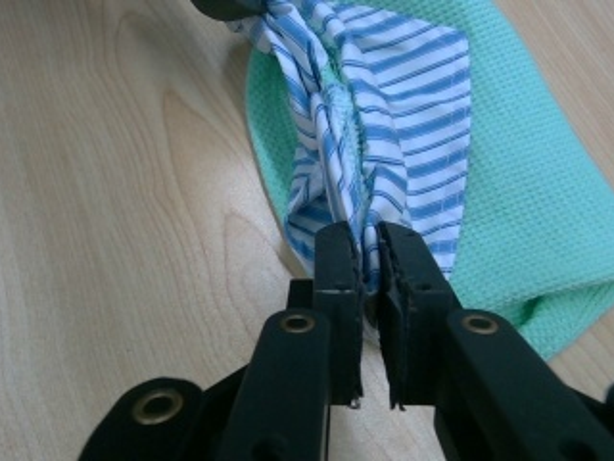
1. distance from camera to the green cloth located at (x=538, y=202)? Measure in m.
0.15 metres.
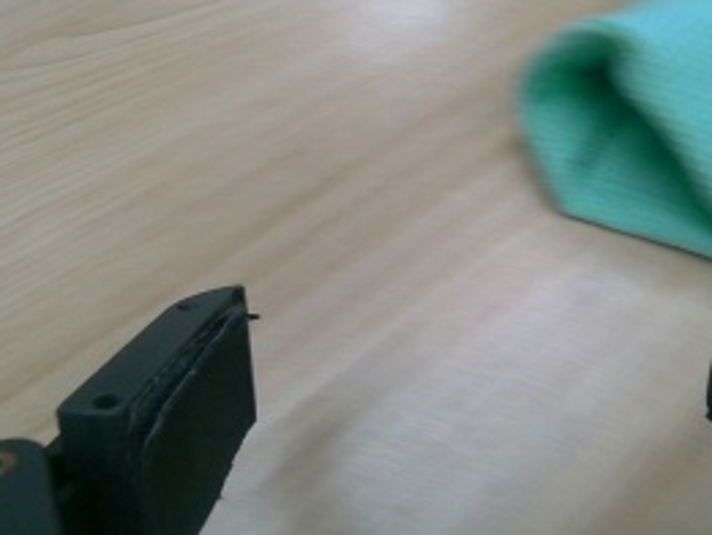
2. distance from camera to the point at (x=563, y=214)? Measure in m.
0.14 metres.
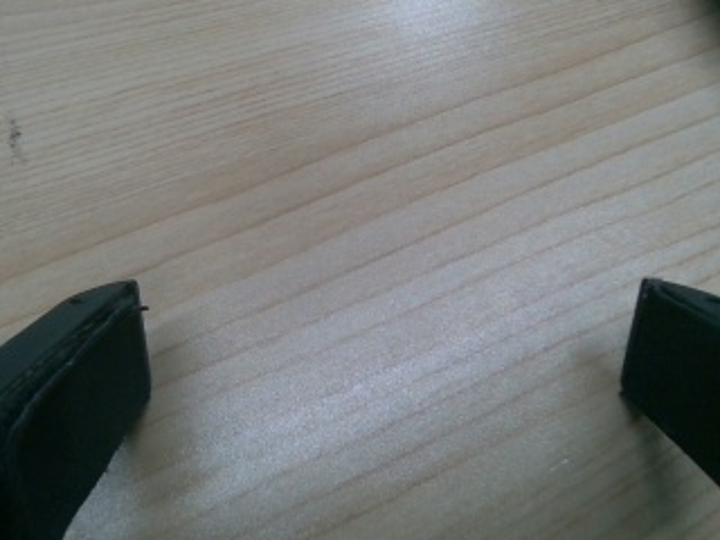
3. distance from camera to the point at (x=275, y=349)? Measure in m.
0.10 metres.
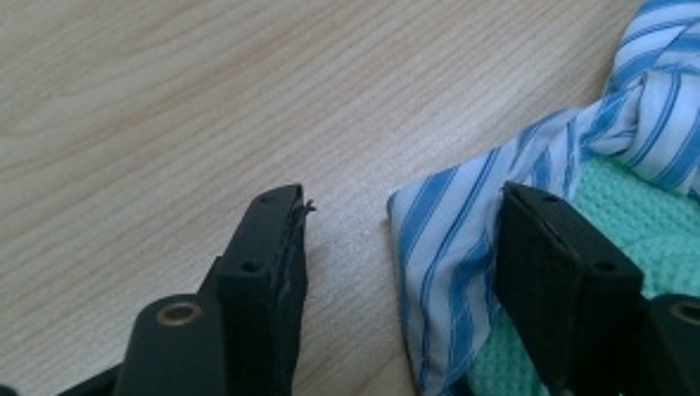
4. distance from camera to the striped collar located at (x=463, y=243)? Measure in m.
0.09 metres.
